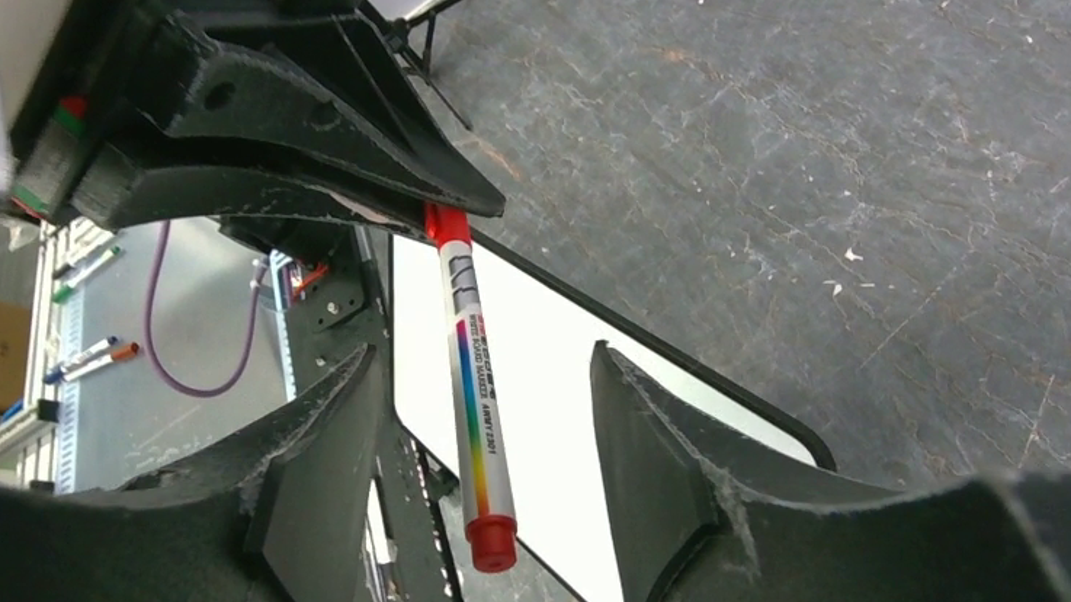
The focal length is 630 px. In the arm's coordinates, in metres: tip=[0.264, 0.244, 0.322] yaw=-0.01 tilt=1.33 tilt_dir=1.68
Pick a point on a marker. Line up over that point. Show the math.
Marker: pixel (490, 519)
Going straight down, the gripper lands at: (492, 363)
Offset right in the image ~ 0.007 m
Offset up in the image ~ -0.037 m
Image right, in the arm's axes = (cos(yaw), sin(yaw)) = (cos(-0.01), sin(-0.01)) = (1.000, -0.010)
Image up, in the arm's axes = (-sin(yaw), cos(yaw)) = (0.010, 1.000)
Move = offset right * image right + offset up * image up = 0.007 * (1.000, -0.010) + (-0.037) * (0.010, 1.000) = (0.007, -0.037) m
Target = tip + move = (0.264, 0.244) + (0.007, -0.037) = (0.271, 0.207) m
Length of the move = sqrt(0.007**2 + (-0.037)**2) = 0.038 m
Lined up before the move (within 0.02 m)? 0.038 >= 0.02, so no
